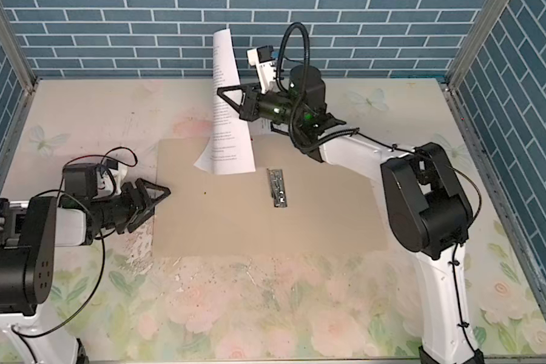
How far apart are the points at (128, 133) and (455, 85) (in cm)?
92.5
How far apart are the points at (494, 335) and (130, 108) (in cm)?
93.5
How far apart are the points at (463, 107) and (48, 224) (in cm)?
114.2
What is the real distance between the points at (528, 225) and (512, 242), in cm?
5.9
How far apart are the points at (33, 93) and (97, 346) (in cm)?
71.4
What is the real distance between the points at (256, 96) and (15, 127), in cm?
71.3
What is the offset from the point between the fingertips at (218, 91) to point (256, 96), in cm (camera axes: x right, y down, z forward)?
7.4, 1.6, -8.3
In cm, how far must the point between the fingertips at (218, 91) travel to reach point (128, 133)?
30.9
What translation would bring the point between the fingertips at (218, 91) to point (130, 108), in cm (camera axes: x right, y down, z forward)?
-23.7, 3.1, 25.1
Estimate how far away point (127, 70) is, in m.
1.268
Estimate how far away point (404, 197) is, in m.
0.585
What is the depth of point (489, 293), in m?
0.878
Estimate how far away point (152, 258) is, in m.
0.911
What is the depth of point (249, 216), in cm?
95.4
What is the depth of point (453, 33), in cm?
116.4
